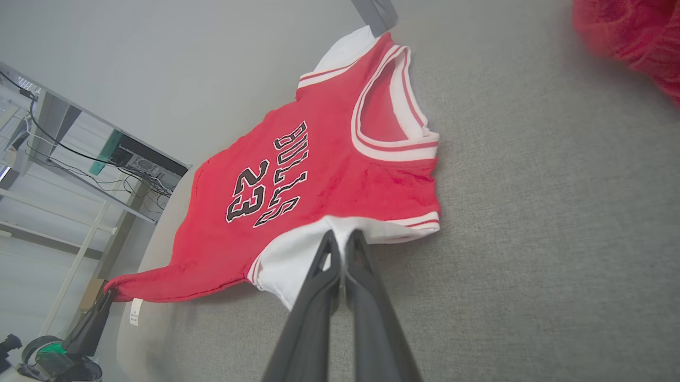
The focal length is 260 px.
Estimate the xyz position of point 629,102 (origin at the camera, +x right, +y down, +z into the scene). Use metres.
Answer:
(0.172, -0.066, 0.146)

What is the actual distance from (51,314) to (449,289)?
238.6 cm

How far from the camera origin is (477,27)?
0.248 meters

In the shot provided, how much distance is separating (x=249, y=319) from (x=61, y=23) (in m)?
0.991

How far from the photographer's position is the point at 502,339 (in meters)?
0.138

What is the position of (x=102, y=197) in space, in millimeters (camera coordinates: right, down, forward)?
(-1209, -79, 1302)

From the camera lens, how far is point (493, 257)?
0.155 meters

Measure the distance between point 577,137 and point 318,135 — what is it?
23.6cm

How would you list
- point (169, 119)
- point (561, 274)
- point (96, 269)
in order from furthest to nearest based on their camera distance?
point (96, 269) → point (169, 119) → point (561, 274)

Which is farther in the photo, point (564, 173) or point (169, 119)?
point (169, 119)

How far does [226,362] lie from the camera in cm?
27.2

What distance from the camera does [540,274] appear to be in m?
0.138

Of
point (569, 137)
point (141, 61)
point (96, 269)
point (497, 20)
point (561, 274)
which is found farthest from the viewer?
point (96, 269)

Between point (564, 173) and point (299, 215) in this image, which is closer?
point (564, 173)

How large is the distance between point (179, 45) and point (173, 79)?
0.409ft

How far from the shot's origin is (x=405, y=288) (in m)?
0.179

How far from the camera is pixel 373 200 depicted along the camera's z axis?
8.77 inches

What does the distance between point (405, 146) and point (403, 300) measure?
0.123 m

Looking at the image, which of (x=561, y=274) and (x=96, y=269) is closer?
(x=561, y=274)

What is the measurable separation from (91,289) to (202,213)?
1900 mm

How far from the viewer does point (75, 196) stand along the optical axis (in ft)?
5.254

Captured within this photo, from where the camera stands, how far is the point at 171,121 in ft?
3.060

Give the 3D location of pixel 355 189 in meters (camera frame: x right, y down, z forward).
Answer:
(0.015, -0.021, 0.238)
